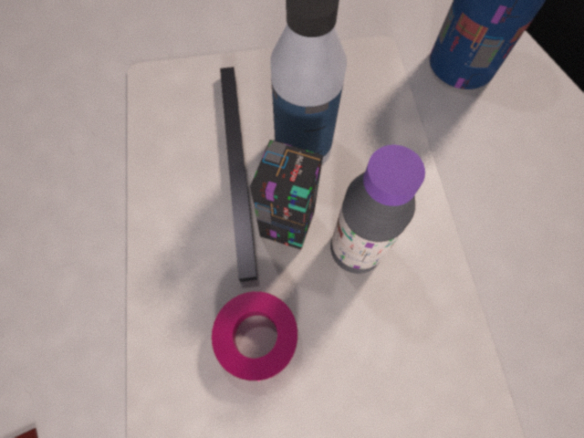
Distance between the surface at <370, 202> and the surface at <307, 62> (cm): 9.5 centimetres
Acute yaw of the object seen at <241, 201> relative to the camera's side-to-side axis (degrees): 82°
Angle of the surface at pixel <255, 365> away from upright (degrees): 90°
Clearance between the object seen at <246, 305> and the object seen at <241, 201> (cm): 1.3 centimetres
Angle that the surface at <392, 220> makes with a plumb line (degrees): 18°
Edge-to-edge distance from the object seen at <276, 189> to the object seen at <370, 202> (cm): 2.0 centimetres
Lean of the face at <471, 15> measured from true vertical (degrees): 0°
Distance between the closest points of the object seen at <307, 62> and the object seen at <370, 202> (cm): 5.8 centimetres
